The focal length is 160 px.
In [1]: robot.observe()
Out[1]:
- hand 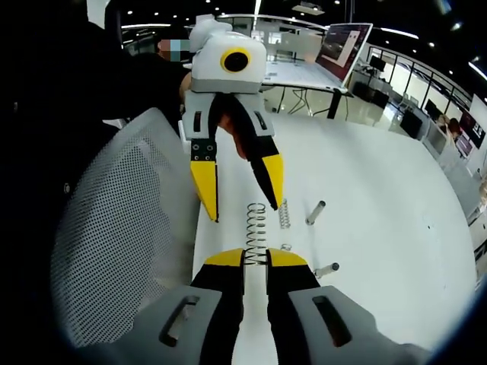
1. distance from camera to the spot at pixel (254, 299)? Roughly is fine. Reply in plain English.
177 mm, roughly.
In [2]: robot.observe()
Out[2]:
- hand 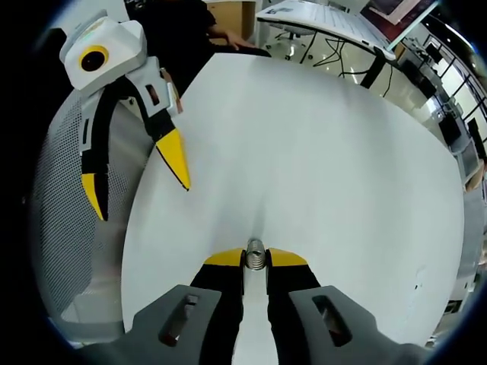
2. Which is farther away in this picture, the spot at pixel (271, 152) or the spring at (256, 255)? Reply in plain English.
The spot at pixel (271, 152) is farther.
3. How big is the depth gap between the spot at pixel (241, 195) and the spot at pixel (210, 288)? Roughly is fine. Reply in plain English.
My estimate is 147 mm.
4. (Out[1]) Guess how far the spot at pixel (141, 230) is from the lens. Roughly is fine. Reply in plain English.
It's 183 mm away.
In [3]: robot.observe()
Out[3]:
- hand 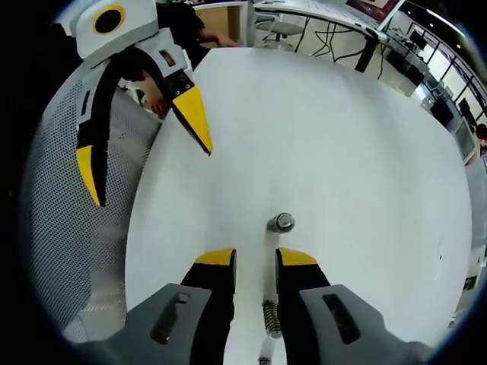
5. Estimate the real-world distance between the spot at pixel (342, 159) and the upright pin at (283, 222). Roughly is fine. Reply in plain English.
130 mm
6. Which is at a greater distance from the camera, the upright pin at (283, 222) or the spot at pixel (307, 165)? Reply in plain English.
The spot at pixel (307, 165), it's more distant.
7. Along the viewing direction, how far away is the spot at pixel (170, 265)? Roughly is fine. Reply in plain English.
146 mm.
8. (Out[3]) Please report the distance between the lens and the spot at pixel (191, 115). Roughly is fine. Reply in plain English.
Maybe 99 mm.
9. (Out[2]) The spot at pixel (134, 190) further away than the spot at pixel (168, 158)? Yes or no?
yes
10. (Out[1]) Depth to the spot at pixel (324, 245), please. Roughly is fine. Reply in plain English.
Maybe 230 mm.
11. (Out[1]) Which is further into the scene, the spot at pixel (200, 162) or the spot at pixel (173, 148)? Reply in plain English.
The spot at pixel (173, 148), I'd say.
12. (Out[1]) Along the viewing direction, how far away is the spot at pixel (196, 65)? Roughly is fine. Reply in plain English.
117 mm.
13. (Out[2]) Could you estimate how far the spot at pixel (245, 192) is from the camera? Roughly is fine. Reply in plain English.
207 mm.
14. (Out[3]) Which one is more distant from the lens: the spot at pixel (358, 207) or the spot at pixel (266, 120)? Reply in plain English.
The spot at pixel (266, 120), by depth.
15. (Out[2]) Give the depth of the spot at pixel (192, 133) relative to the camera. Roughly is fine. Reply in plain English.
Somewhere near 236 mm.
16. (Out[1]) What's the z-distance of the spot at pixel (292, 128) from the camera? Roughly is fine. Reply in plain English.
That's 465 mm.
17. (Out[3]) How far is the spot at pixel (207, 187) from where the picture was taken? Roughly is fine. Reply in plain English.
I'd say 180 mm.
